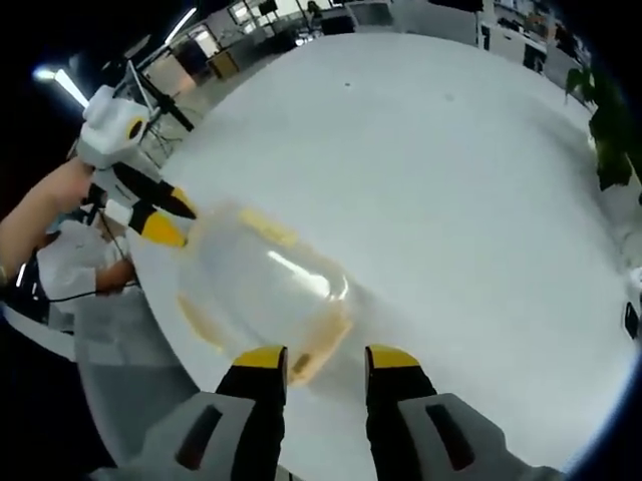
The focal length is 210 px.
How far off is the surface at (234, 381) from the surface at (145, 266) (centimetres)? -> 44.7 centimetres
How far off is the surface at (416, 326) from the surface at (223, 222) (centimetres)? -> 29.3 centimetres
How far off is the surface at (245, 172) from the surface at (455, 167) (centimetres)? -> 32.1 centimetres
